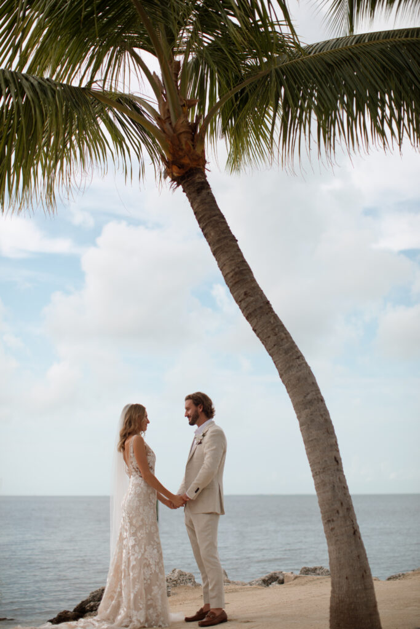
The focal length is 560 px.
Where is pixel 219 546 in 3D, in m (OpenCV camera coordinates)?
(0.59, 13.94, 33.41)

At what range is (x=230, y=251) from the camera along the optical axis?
4863 mm

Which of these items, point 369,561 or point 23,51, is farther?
point 369,561

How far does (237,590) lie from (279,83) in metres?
7.32

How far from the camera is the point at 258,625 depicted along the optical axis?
5035 mm

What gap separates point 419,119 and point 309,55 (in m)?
1.38

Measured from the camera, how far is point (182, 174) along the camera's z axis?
17.5 ft

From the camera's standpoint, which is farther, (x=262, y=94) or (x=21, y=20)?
(x=262, y=94)

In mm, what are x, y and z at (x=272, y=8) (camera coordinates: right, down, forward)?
(591, -2890, 5258)

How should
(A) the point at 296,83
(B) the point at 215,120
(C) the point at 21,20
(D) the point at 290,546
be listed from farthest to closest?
(D) the point at 290,546, (B) the point at 215,120, (A) the point at 296,83, (C) the point at 21,20

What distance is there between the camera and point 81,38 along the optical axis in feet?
17.6

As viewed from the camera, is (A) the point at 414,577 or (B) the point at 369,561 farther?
(B) the point at 369,561

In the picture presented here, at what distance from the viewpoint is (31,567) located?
21.5 meters

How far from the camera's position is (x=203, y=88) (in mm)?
6727

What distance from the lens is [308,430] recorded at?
4.21 m

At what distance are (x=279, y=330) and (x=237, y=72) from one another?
11.1 feet

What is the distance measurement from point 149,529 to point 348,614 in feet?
8.19

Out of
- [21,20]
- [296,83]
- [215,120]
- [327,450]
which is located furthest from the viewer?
[215,120]

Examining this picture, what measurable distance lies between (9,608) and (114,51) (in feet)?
35.9

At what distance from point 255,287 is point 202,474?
2.13m

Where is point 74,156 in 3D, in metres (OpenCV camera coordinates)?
(-1.41, -1.64, 5.81)

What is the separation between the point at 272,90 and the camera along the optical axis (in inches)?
226

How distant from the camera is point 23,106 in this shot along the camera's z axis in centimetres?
477
